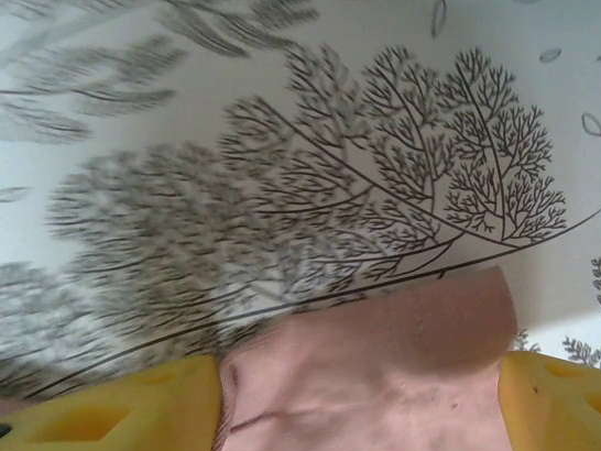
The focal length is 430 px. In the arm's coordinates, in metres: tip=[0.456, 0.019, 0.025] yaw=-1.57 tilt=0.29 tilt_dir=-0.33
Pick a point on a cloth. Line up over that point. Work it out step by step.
Cloth: pixel (378, 385)
Going straight down, the gripper lands at: (358, 363)
Offset right in the picture ≈ 0.005 m
Offset up in the picture ≈ -0.006 m
Picture right, in the arm's axes = (cos(yaw), sin(yaw)) = (cos(-1.57), sin(-1.57)) = (0.001, -1.000)
Picture up, in the arm's axes = (-sin(yaw), cos(yaw)) = (1.000, 0.001)
Move = offset right × picture right + offset up × picture up = 0.005 × (0.001, -1.000) + (-0.006) × (1.000, 0.001) = (-0.006, -0.005) m
Target = tip + move = (0.456, 0.019) + (-0.006, -0.005) = (0.450, 0.014) m
Length of the move = √((-0.006)² + (-0.005)²) = 0.008 m
Already lined up (within 0.02 m)? 0.008 < 0.02, so yes
